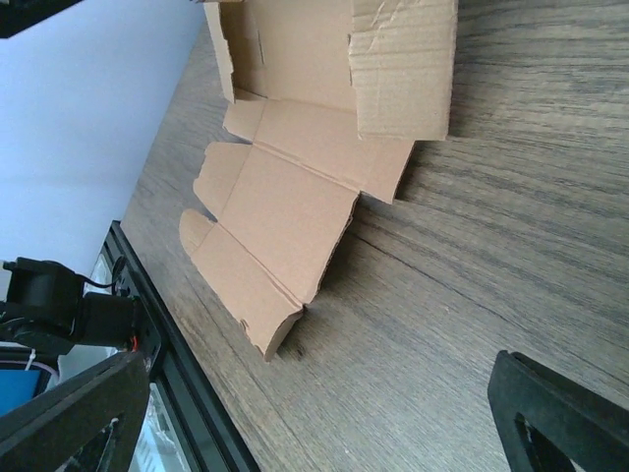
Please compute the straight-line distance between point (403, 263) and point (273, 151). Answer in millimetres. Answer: Somewhere around 192 mm.
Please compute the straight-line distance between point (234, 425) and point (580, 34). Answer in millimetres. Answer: Somewhere around 339 mm.
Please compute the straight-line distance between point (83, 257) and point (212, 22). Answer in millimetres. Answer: Somewhere around 552 mm.
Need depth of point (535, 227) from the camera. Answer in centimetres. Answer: Somewhere near 18.0 cm.
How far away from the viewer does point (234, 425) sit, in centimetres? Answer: The camera is 30.6 cm from point (234, 425).
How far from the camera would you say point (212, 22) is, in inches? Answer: Approximately 14.0 in.
